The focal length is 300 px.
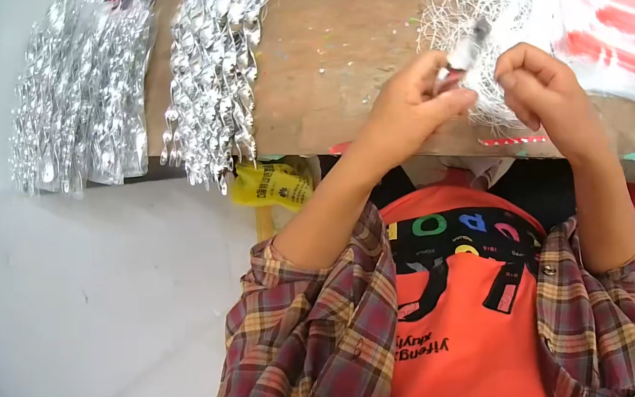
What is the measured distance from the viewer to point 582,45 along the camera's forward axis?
0.222 metres

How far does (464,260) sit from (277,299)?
0.186 meters

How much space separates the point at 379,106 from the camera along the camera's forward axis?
0.238 metres

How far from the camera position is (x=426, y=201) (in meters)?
0.384

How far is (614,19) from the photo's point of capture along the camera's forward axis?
192mm

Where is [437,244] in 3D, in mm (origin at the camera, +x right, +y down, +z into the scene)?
(131, 53, 312)

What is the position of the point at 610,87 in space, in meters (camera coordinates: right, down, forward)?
(0.361, -0.134, 0.219)

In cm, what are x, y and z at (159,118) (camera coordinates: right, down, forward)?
(-29.8, -13.3, 48.6)

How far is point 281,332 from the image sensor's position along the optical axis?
23.1 centimetres

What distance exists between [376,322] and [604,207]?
23.0 centimetres

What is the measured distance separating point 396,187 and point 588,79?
38.9 cm

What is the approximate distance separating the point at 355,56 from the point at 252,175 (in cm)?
70.1

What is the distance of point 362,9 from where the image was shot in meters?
0.336

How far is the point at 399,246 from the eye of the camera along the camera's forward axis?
33.0 cm

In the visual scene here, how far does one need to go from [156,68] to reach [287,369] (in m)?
0.539

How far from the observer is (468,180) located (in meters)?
0.940

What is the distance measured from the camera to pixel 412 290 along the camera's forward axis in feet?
0.832
